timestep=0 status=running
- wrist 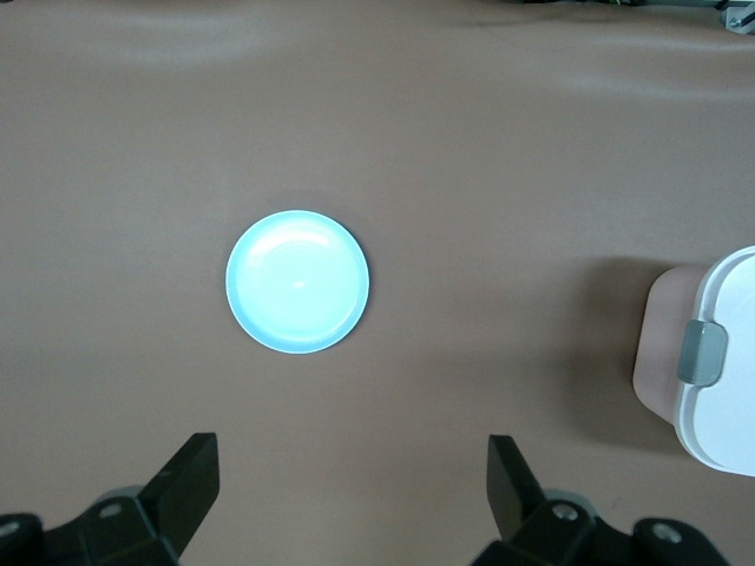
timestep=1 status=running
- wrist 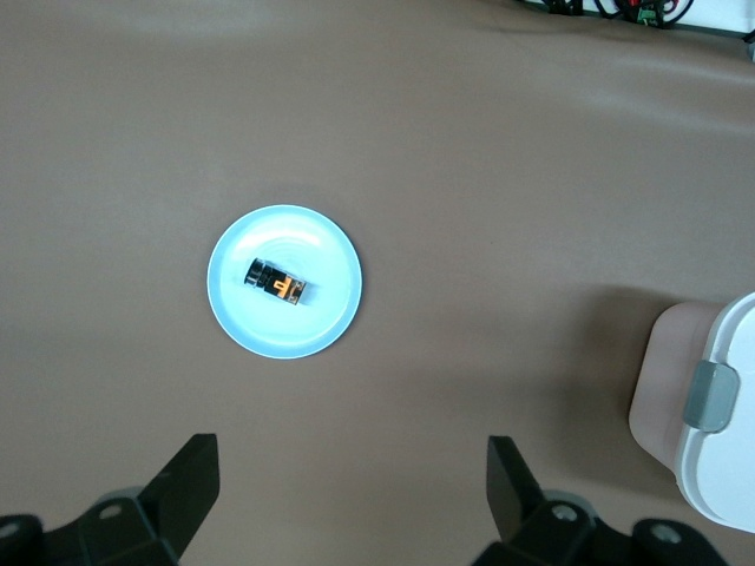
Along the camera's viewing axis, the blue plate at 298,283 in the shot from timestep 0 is 23.8 inches out.
